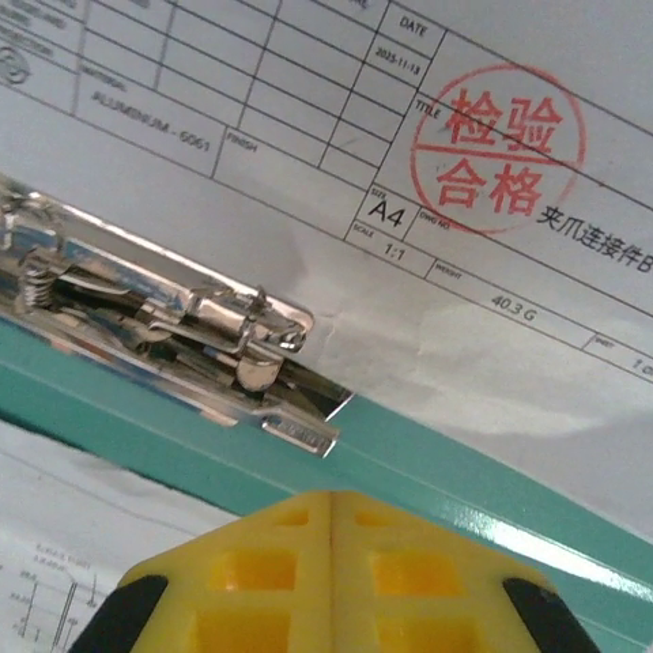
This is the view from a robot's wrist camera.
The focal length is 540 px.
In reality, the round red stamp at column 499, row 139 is 1.0 inches wide.
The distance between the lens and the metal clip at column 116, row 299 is 4.4 inches.
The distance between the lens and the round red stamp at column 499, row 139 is 3.3 inches.
